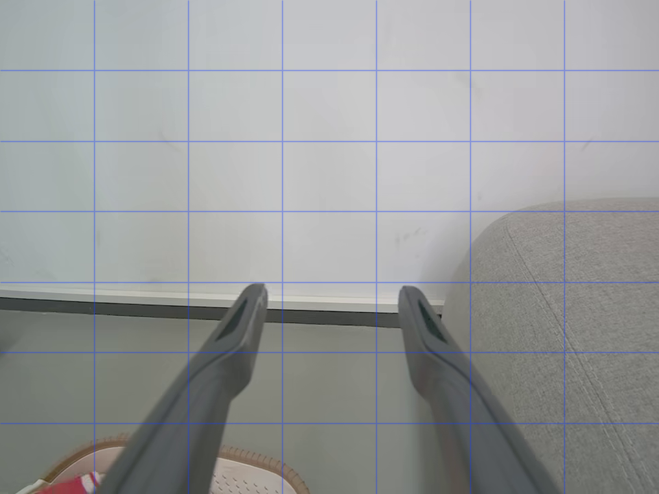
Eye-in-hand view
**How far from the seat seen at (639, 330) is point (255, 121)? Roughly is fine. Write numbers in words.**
Four hundred seventy-six millimetres

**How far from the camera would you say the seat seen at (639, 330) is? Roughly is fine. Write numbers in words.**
One hundred ninety-five millimetres

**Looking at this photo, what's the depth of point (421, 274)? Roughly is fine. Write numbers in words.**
Five hundred ninety-five millimetres

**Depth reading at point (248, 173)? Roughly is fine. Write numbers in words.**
Five hundred twenty-eight millimetres

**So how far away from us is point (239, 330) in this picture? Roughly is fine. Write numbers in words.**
Eighty-eight millimetres

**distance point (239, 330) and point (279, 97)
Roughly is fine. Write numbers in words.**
Four hundred thirty-nine millimetres

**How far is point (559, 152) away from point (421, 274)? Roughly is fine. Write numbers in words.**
Two hundred seventy-five millimetres

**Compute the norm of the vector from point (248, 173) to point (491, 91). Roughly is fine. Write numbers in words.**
Three hundred fifty-seven millimetres

